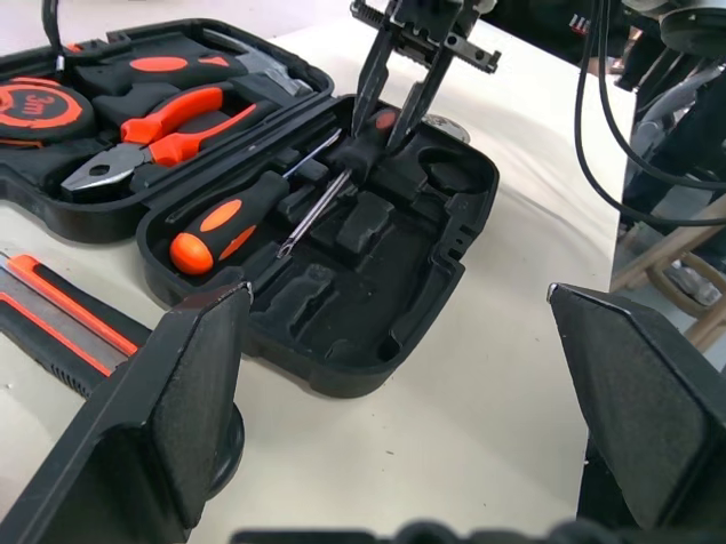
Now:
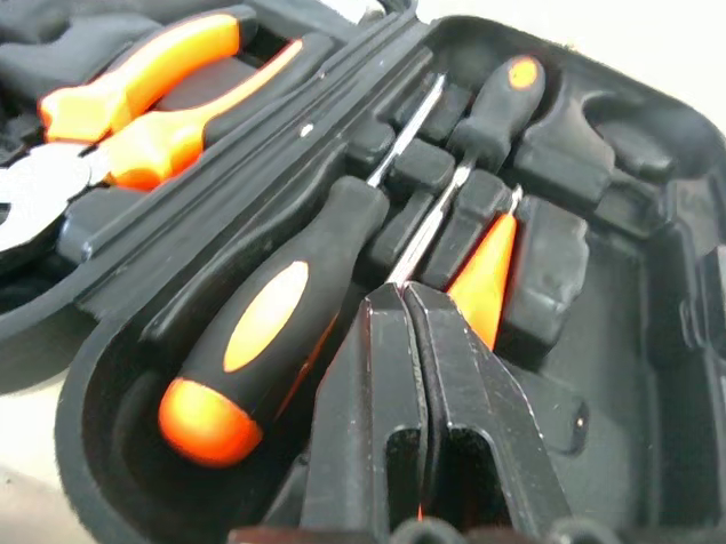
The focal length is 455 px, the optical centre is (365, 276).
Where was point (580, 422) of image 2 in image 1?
[369, 293]
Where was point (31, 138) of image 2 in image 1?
[114, 140]
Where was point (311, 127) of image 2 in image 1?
[254, 147]
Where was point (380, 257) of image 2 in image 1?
[281, 210]
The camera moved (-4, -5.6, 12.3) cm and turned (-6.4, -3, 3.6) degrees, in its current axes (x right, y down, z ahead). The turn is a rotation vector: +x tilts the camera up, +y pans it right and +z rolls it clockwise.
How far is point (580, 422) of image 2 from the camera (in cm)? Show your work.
Match in image 1: (369, 293)
Lens distortion: small
Without the rotation = (369, 293) rotated by (6.4, 3, -3.6) degrees = (392, 241)
Shift in x = 392 - 580 = -188 px
Pixels from centre = 392 - 365 = 27 px
Depth = (focal length × move right - pixels from centre × move ahead) / shift = (455 × (-4) - 27 × 12.3) / (-188) = (-1820 - 332.1) / (-188) = -2152.1 / (-188) = 11.4 cm
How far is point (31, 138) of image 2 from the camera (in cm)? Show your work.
Match in image 1: (114, 140)
Lens distortion: small
Without the rotation = (114, 140) rotated by (6.4, 3, -3.6) degrees = (126, 103)
Shift in x = 126 - 31 = 95 px
Pixels from centre = 126 - 365 = -239 px
Depth = (focal length × move right - pixels from centre × move ahead) / shift = (455 × (-4) - (-239) × 12.3) / 95 = (-1820 - (-2939.7)) / 95 = 1119.7 / 95 = 11.8 cm
